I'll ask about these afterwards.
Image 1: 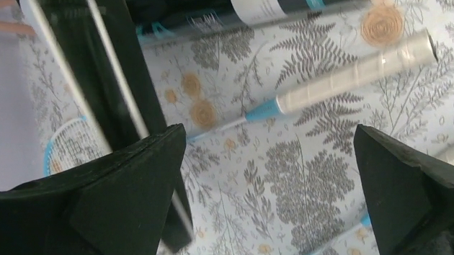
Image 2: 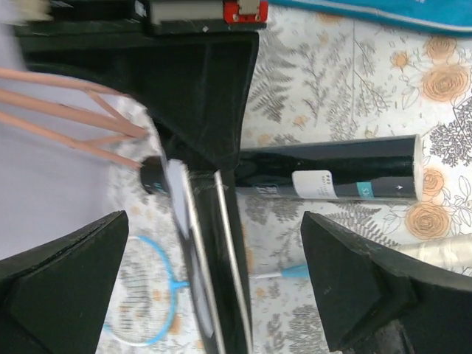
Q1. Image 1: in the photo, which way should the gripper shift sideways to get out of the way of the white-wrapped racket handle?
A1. left

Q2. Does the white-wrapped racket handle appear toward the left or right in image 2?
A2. right

